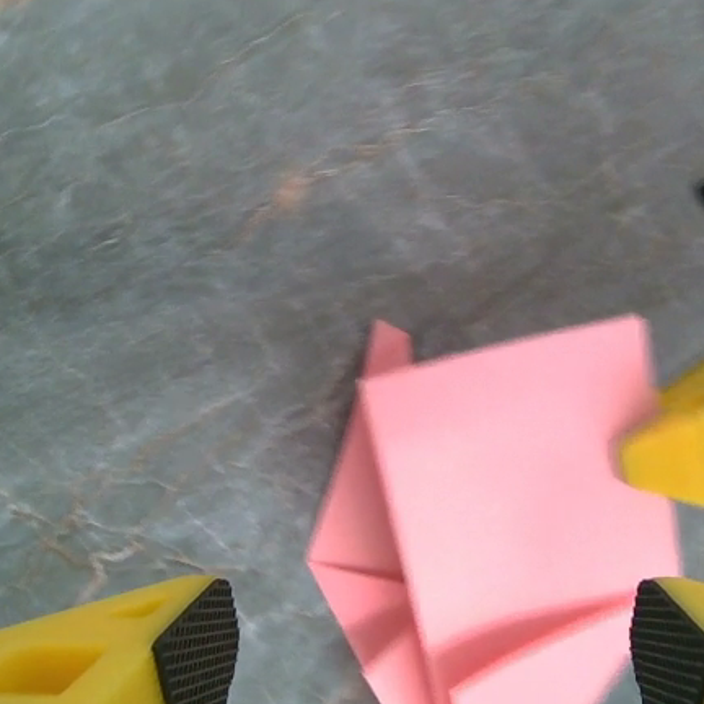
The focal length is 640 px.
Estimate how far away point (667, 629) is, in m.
0.082
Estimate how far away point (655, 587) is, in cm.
8.5
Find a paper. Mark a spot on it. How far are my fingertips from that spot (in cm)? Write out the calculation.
Where the fingertips would meet: pixel (433, 605), depth ≈ 9.4 cm
Paper: pixel (483, 550), depth ≈ 20.2 cm
Forward = object depth - fingertip depth = 20.2 - 9.4 = 10.8 cm
Right of the fingertips ≈ 1.7 cm
Down from the fingertips ≈ 2.2 cm
Distance = sqrt(forward^2 + right^2 + down^2) = sqrt(10.8^2 + 1.7^2 + 2.2^2) = 11.2 cm
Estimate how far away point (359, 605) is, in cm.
23.6
